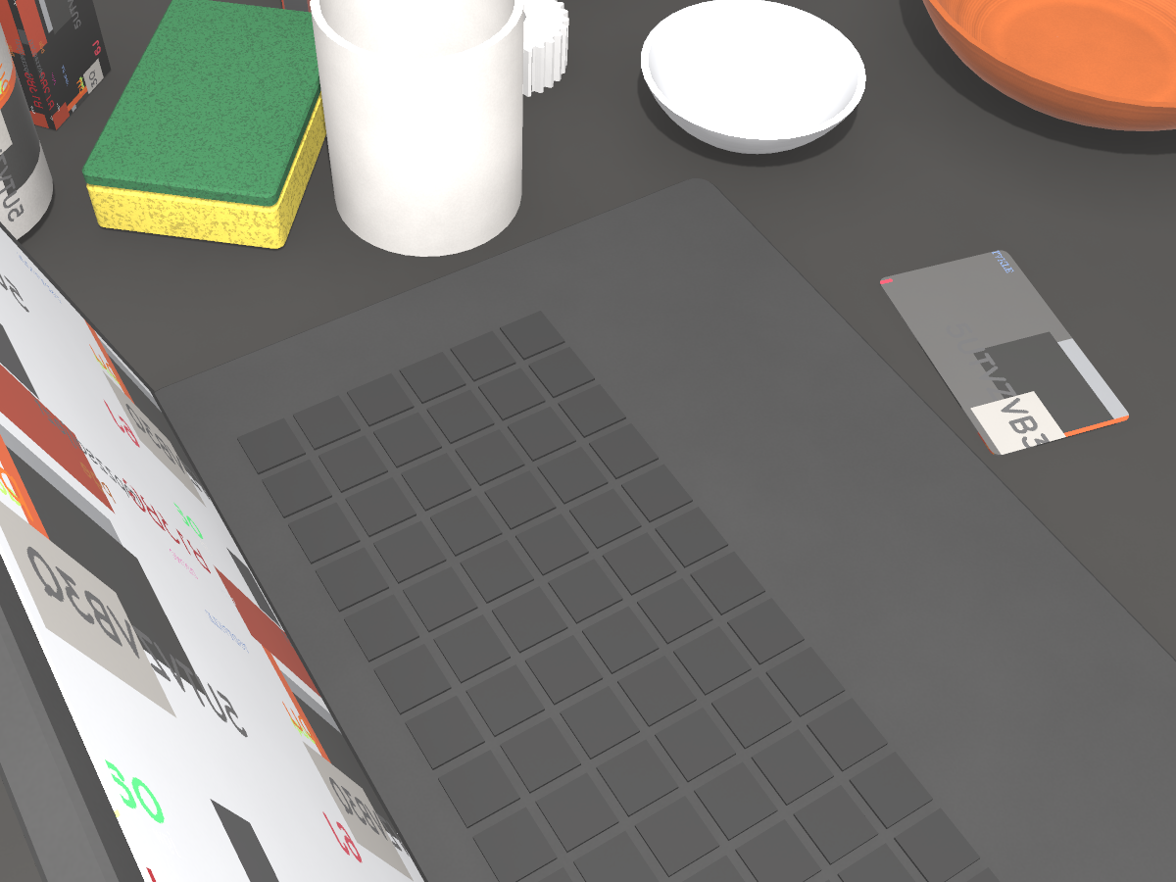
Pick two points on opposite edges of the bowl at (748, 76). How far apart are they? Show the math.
Actual span ≈ 8.7 cm
Edge pixels: (644, 76), (865, 76)
Apparent span = 865 − 644 = 221 px
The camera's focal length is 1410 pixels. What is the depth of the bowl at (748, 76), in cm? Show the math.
Distance from the camera = focal length × actual span / apparent span = 1410 × 8.7 / 221 = 55.5 cm
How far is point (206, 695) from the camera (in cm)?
25.8
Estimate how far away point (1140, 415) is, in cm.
48.2
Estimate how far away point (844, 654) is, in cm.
40.6
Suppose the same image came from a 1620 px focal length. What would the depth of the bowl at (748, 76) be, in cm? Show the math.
Distance from the camera = focal length × actual span / apparent span = 1620 × 8.7 / 221 = 63.8 cm
